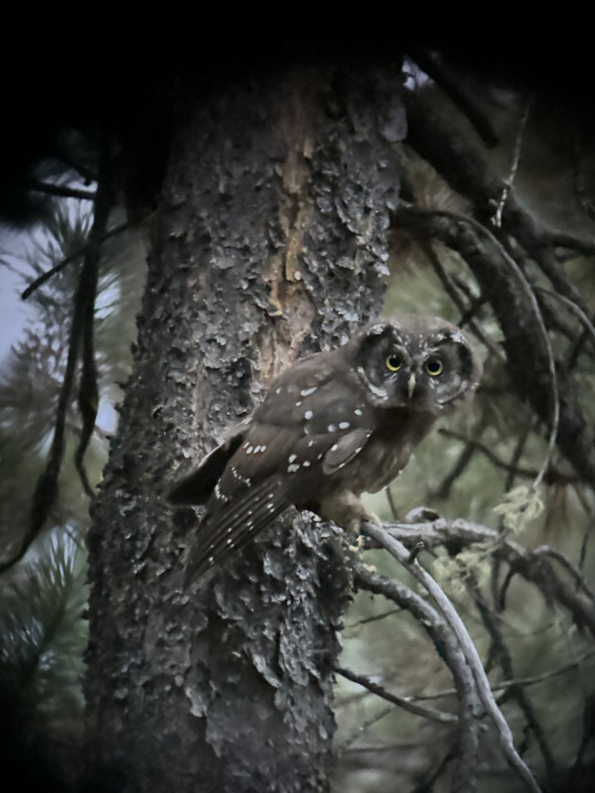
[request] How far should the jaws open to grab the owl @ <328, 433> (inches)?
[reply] 4.6 in
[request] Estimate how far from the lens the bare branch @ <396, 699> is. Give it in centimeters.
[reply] 82.8 cm
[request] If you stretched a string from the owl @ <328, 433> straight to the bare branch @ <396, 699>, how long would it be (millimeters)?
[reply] 194 mm
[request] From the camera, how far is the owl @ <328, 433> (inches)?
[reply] 32.0 in
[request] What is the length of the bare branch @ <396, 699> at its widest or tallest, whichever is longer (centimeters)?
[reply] 9.3 cm
